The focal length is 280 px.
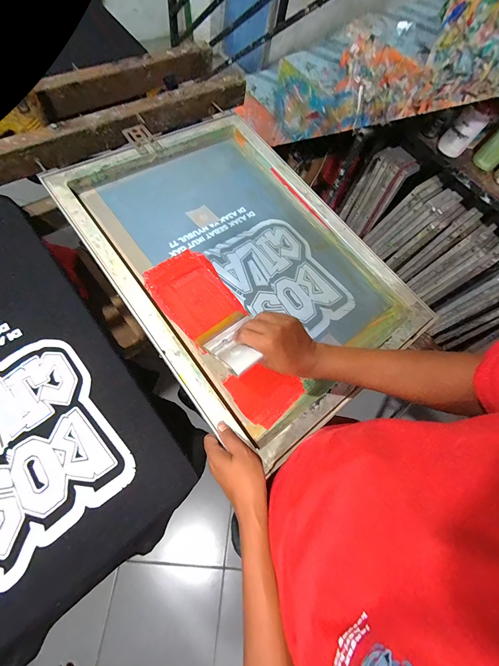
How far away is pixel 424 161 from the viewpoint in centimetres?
117.5

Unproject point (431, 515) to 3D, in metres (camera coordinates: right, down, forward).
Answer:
(0.130, 0.130, 0.203)

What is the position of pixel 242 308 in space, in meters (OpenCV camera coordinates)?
(-0.013, -0.045, 0.524)

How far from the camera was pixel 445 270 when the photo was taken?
130.2 cm

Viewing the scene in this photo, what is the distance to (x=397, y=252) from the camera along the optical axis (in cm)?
137.6

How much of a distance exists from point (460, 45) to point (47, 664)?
224.5 centimetres

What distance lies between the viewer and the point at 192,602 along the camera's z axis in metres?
1.064

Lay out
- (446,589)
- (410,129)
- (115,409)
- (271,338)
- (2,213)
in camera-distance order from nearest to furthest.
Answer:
(446,589), (271,338), (115,409), (2,213), (410,129)

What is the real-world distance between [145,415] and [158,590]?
1058 mm

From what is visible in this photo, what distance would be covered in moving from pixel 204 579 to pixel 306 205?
1364 mm

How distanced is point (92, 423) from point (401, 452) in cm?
40.6

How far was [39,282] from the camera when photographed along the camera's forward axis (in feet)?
1.594

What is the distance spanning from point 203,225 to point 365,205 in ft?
3.812

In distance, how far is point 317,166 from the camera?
152.3cm

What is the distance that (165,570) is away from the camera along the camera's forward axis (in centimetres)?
109.1

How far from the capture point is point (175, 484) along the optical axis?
410 mm

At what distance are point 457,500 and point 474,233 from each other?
1332 millimetres

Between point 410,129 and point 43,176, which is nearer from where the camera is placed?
point 43,176

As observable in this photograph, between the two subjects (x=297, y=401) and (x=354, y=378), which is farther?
(x=297, y=401)

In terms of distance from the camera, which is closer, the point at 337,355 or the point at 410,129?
the point at 337,355

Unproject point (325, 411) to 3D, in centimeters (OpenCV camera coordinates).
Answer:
(12.1, 12.4, 45.0)

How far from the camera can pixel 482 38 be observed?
0.730 m

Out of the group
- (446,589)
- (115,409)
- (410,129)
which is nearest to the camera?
(446,589)
